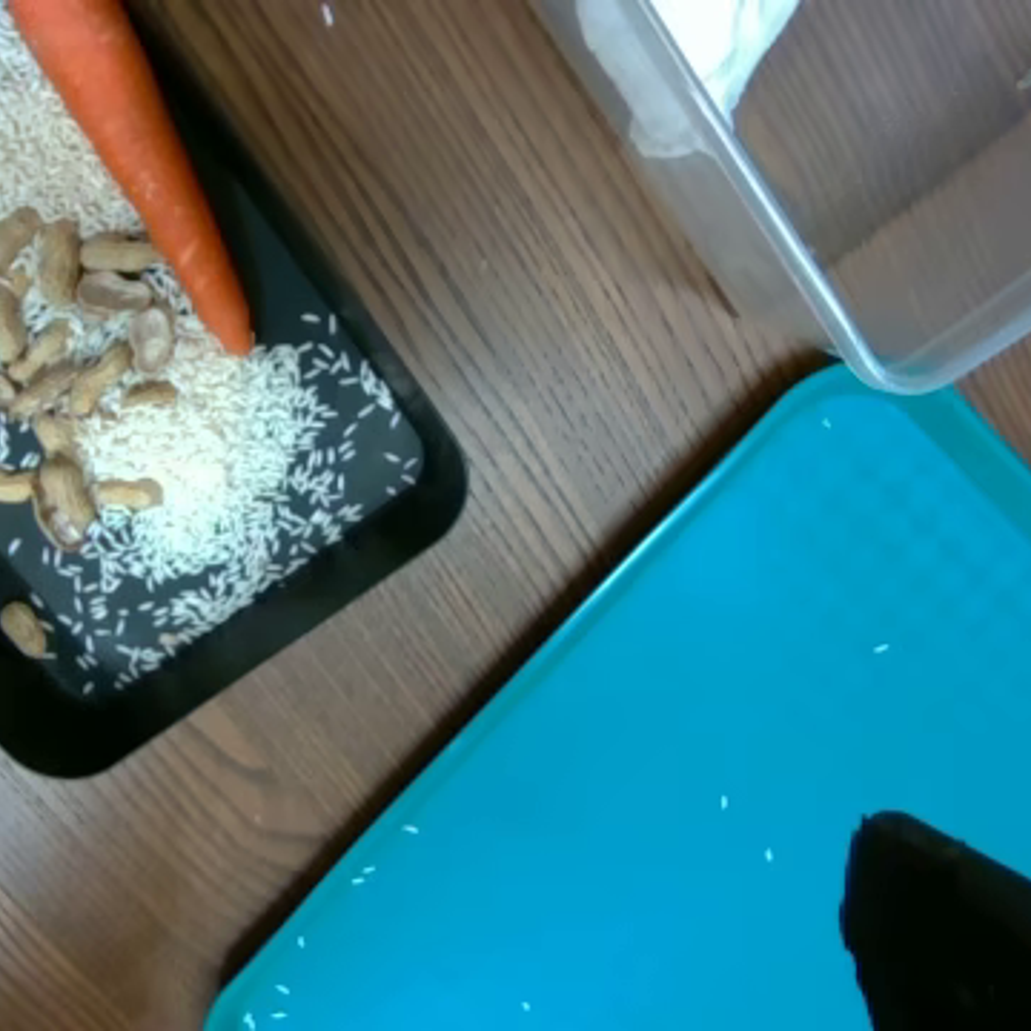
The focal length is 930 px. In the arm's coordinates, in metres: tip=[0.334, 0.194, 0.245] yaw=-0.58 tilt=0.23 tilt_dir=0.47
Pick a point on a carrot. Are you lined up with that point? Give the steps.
Carrot: pixel (147, 141)
Going straight down, the gripper lands at: (325, 431)
Offset right in the image ≈ -0.054 m
Offset up in the image ≈ 0.094 m
Image right, in the arm's axes = (cos(yaw), sin(yaw)) = (cos(-0.58), sin(-0.58)) = (0.836, -0.548)
Image up, in the arm's axes = (-sin(yaw), cos(yaw)) = (0.548, 0.836)
Move = offset right · image right + offset up · image up = -0.054 · (0.836, -0.548) + 0.094 · (0.548, 0.836) = (0.006, 0.108) m
Target = tip + move = (0.334, 0.194) + (0.006, 0.108) = (0.340, 0.302) m
Distance to move = √(0.006² + 0.108²) = 0.108 m
Lined up (within 0.02 m)? 0.108 ≥ 0.02, so no
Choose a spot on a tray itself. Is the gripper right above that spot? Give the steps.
Tray itself: pixel (872, 642)
Going straight down, the gripper lands at: (325, 431)
Offset right in the image ≈ 0.223 m
Offset up in the image ≈ -0.089 m
Image right, in the arm's axes = (cos(yaw), sin(yaw)) = (cos(-0.58), sin(-0.58)) = (0.836, -0.548)
Image up, in the arm's axes = (-sin(yaw), cos(yaw)) = (0.548, 0.836)
Move = offset right · image right + offset up · image up = 0.223 · (0.836, -0.548) + (-0.089) · (0.548, 0.836) = (0.138, -0.197) m
Target = tip + move = (0.334, 0.194) + (0.138, -0.197) = (0.472, -0.003) m
Distance to move = √(0.138² + (-0.197)²) = 0.241 m
Lined up (within 0.02 m)? 0.241 ≥ 0.02, so no
